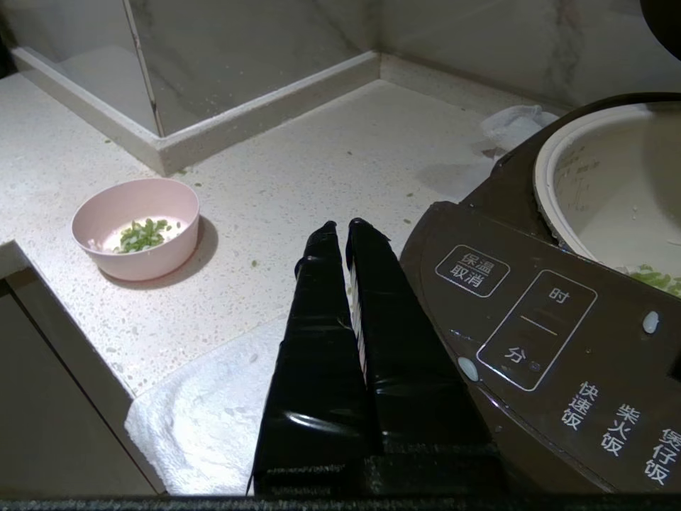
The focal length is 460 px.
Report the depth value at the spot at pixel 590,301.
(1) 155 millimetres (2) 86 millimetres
1
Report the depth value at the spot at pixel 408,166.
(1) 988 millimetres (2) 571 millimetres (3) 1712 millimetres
2
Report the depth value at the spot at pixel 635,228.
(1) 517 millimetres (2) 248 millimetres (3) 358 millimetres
3
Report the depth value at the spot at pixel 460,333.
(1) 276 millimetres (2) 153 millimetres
2
